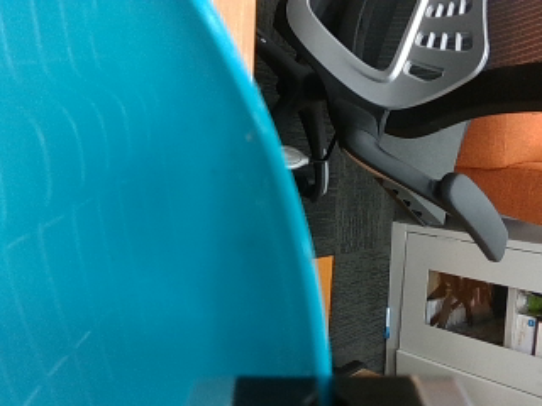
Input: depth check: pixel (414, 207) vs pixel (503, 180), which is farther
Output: Pixel (503, 180)
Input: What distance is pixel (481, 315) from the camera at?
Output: 1.83 m
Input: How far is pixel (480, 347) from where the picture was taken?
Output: 1.66 m
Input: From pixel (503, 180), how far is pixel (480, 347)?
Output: 0.55 m
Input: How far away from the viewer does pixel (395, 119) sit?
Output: 0.81 m
